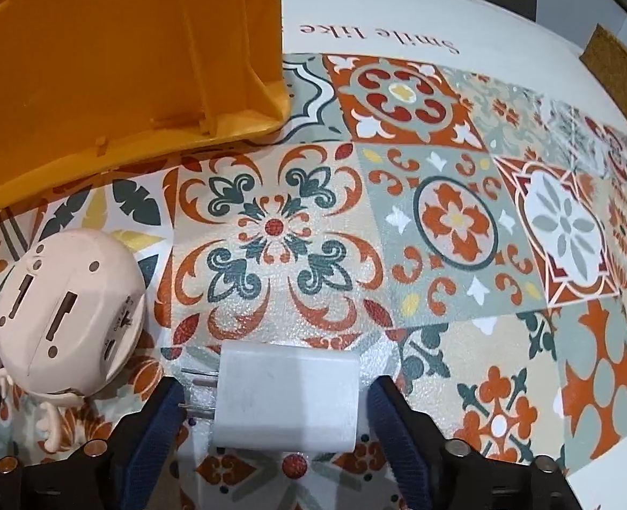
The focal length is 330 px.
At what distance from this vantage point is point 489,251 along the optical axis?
15.3cm

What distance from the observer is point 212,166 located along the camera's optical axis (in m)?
0.160

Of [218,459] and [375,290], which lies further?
[375,290]

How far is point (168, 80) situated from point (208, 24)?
0.036 meters

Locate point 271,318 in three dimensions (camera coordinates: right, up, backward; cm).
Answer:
(-1.7, -2.5, -12.9)

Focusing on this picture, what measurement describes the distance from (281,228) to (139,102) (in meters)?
0.093

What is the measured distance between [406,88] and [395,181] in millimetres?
90

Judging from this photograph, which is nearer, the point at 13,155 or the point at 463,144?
the point at 13,155

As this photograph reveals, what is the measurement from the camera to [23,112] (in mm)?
100

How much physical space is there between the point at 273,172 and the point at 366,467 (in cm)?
13.9

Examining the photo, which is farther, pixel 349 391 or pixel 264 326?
pixel 264 326

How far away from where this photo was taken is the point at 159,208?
147 millimetres

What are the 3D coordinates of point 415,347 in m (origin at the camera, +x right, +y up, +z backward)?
(0.043, -0.037, -0.129)

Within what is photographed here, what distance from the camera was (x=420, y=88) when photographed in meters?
0.207

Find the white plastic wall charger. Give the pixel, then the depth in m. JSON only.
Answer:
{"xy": [286, 400], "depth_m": 0.095}

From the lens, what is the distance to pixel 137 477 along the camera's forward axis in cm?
5.9

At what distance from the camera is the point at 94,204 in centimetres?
14.6

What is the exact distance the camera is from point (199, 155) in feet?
0.532
